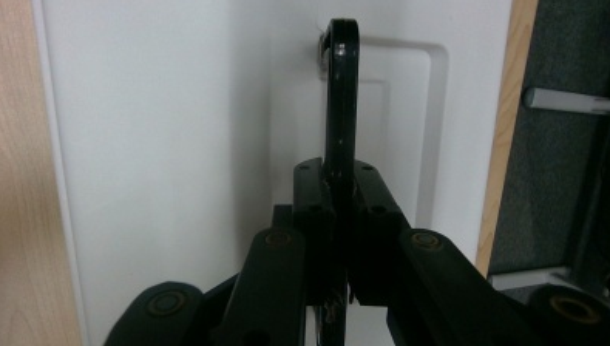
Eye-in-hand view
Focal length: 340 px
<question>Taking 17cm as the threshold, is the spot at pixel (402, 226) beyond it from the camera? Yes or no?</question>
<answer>No.</answer>
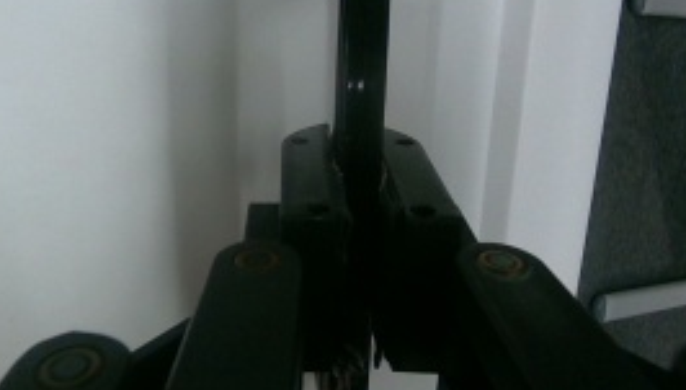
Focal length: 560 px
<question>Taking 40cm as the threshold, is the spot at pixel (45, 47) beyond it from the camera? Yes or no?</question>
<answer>No.</answer>
